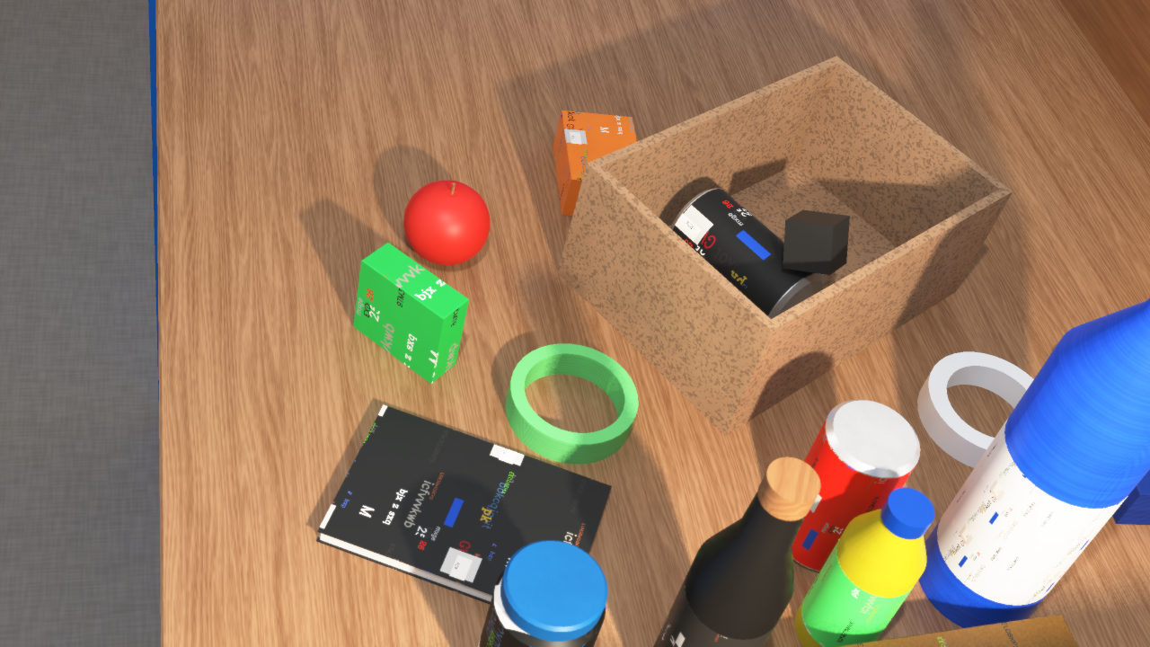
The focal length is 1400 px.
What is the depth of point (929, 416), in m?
1.11
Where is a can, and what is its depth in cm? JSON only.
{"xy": [744, 252], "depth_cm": 112.3}
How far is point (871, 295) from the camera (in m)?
1.08
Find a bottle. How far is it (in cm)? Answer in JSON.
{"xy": [745, 567], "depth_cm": 78.4}
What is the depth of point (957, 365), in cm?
114.0
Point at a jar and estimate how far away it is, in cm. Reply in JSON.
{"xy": [547, 598], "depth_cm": 81.1}
